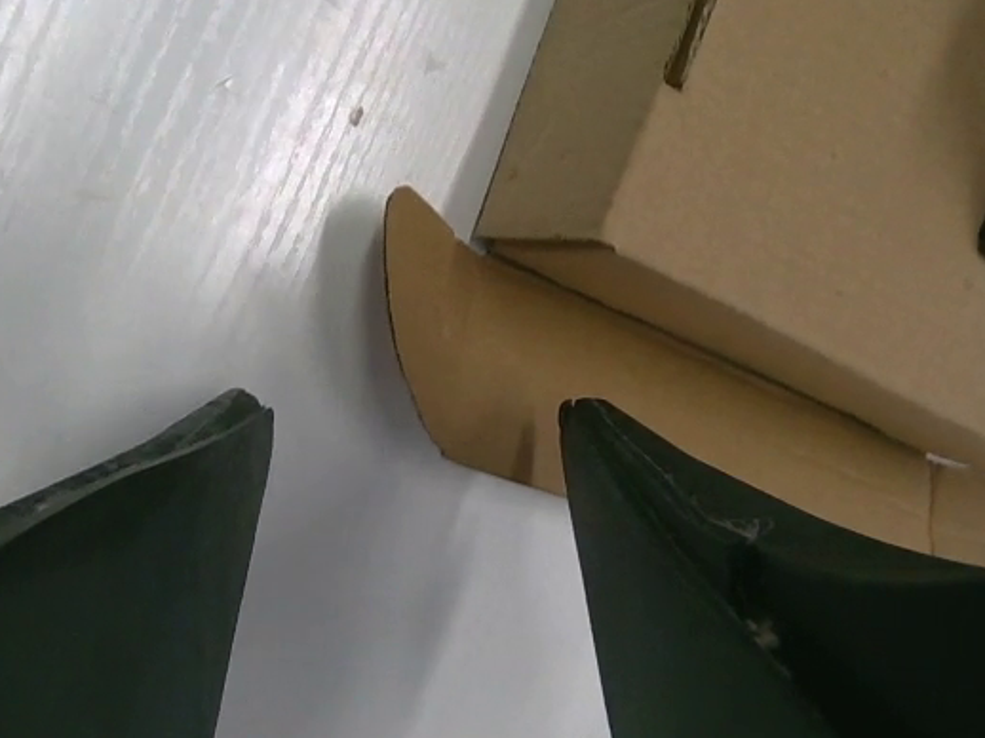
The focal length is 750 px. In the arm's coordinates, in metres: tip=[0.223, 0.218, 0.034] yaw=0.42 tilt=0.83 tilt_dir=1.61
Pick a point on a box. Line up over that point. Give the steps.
Box: pixel (782, 77)
Spot straight below the gripper: (377, 396)
Gap right in the image ≈ 0.058 m
Gap up in the image ≈ 0.065 m
Image right, in the arm's axes = (cos(yaw), sin(yaw)) = (cos(0.42), sin(0.42)) = (0.913, 0.408)
Image up, in the arm's axes = (-sin(yaw), cos(yaw)) = (-0.408, 0.913)
Move = gap right × image right + gap up × image up = 0.058 × (0.913, 0.408) + 0.065 × (-0.408, 0.913) = (0.026, 0.083) m
New position = tip + move = (0.223, 0.218) + (0.026, 0.083) = (0.249, 0.301) m
Distance to move = √(0.026² + 0.083²) = 0.087 m
Lined up already (within 0.02 m)? 0.087 ≥ 0.02, so no
